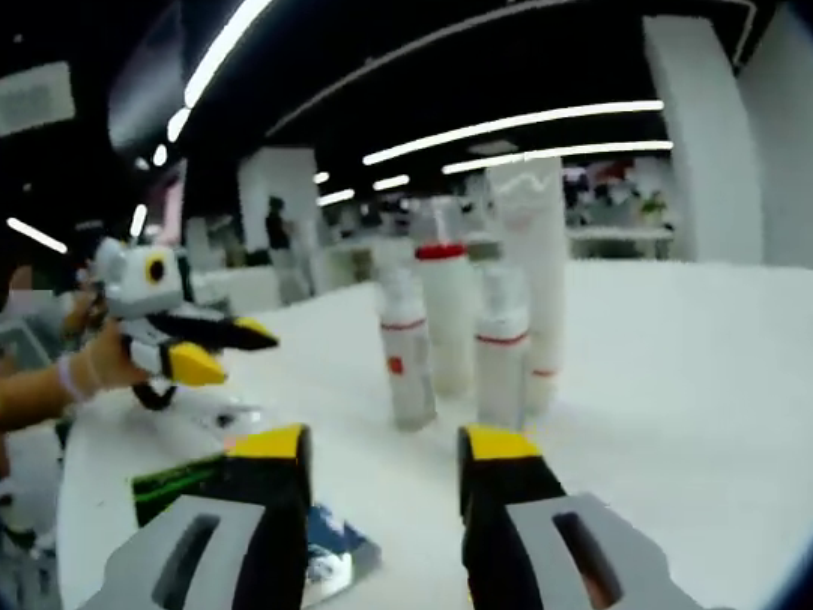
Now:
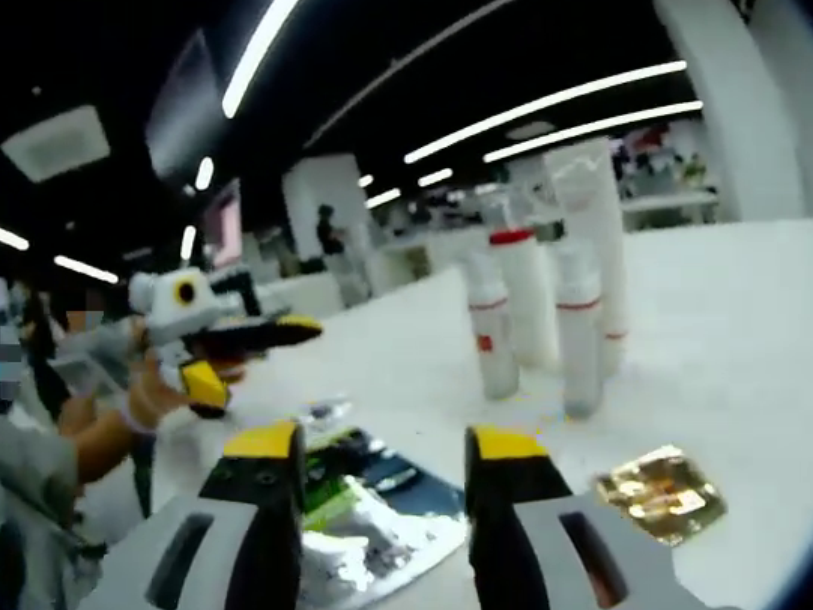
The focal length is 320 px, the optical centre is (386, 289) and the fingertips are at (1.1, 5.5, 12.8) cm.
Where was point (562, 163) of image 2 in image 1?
[507, 177]
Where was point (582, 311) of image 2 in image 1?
[503, 346]
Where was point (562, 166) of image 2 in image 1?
[507, 180]
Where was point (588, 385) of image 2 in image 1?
[506, 422]
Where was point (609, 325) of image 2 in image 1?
[539, 358]
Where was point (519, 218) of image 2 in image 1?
[454, 233]
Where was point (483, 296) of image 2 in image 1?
[398, 315]
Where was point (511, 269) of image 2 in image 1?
[436, 288]
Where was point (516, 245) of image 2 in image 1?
[444, 262]
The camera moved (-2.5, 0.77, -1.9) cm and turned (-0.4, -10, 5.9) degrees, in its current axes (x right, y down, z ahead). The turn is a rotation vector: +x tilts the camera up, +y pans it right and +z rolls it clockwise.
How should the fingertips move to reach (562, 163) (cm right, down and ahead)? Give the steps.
Same point in image 1: (507, 177)
Lens distortion: too large to triangulate
Depth by eye ~ 20.7 cm
Right of the camera ~ 13.6 cm
Down from the camera ~ -9.8 cm
From the fingertips = (right, down, depth) - fingertips = (13.6, -9.8, 20.7) - (1.1, 5.5, 12.8) = (12.5, -15.3, 7.9) cm
Between the fingers? no
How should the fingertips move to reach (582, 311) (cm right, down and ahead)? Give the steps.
Same point in image 1: (503, 346)
Lens distortion: significant, but it mostly cancels in the depth
Corrected for the turn = (503, 346) rotated by (0.4, 10, -5.9) degrees = (577, 332)
Shift in y = 332 - 311 = 21 px
Pixels from centre = 332 - 289 = 43 px
Depth = (focal length * move down - pixels from centre * move ahead) / shift = (320 * 0.77 - 43 * (-1.9)) / 21 = (246.4 - (-81.7)) / 21 = 328.1 / 21 = 15.6 cm
Right of the camera ~ 11.0 cm
Down from the camera ~ 1.3 cm
From the fingertips = (right, down, depth) - fingertips = (11.0, 1.3, 15.6) - (1.1, 5.5, 12.8) = (9.9, -4.2, 2.8) cm
Between the fingers? no
